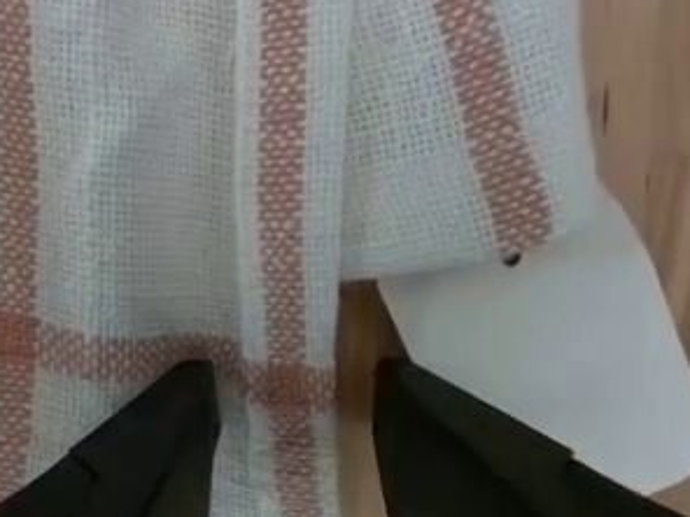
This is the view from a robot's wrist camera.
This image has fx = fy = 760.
> Is distance camera to pixel (362,350) smaller than 2 inches? Write 1 for yes and 0 for no.
0
> From the camera, how far is pixel (283,26)?
3.8 inches.
> Let me know the depth of pixel (152,287).
3.9 inches.
> From where this photo was taken, how far away is pixel (297,147)?
3.9 inches.
> How far is pixel (665,15) from where the picture was taken?
4.7 inches.
> Can you tell how far pixel (203,220) is from the camera?
4.0 inches.
> Find the distance between pixel (353,180) and the camera.
4.1 inches.
> Find the distance between pixel (152,287) and pixel (297,147).
1.1 inches.
